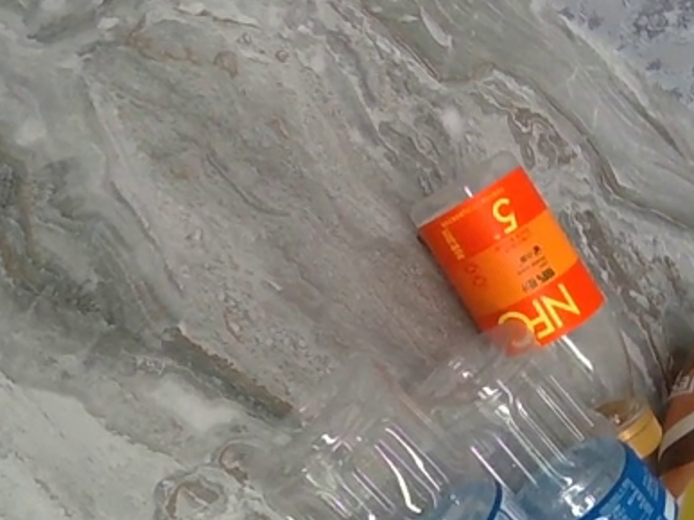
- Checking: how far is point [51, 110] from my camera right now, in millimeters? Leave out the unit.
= 303
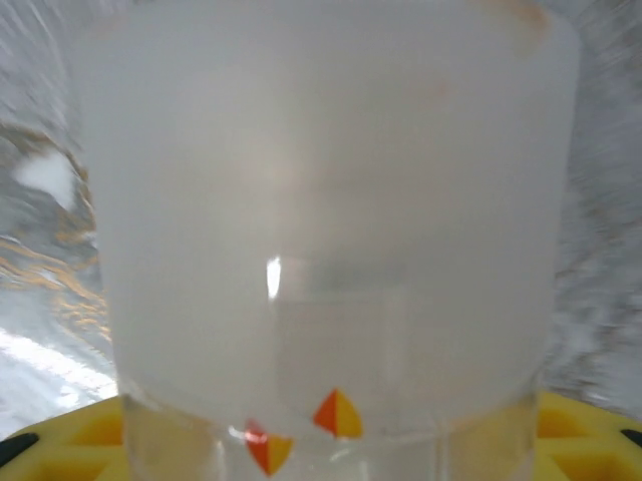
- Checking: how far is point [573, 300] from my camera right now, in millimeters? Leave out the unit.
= 178
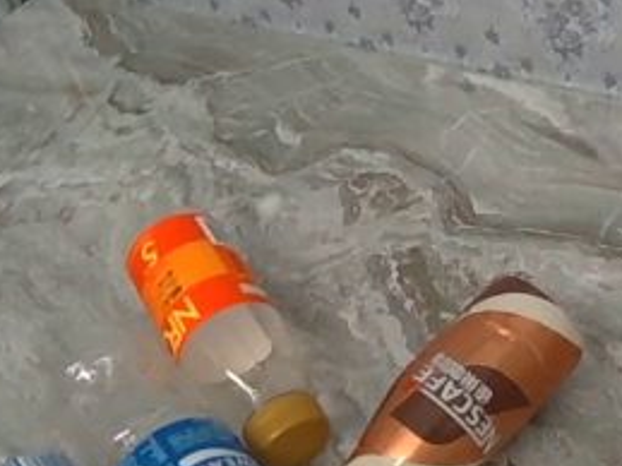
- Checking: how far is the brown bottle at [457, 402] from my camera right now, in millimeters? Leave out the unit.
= 408
